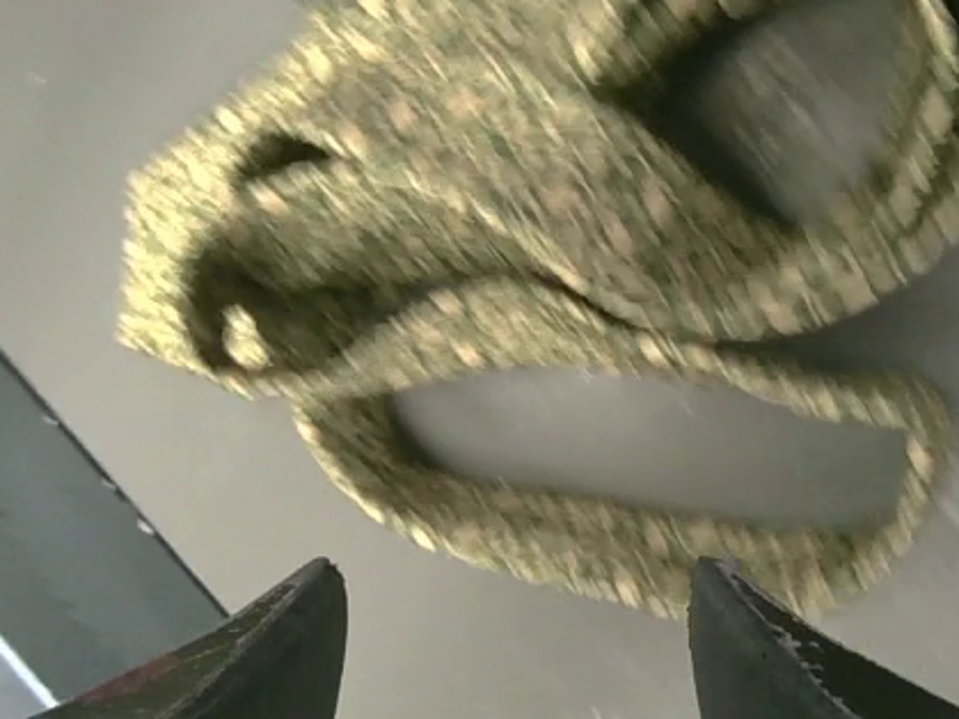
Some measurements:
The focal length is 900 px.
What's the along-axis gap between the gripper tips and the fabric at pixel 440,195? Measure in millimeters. ~99 millimeters.
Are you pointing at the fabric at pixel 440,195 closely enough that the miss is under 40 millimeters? Yes.
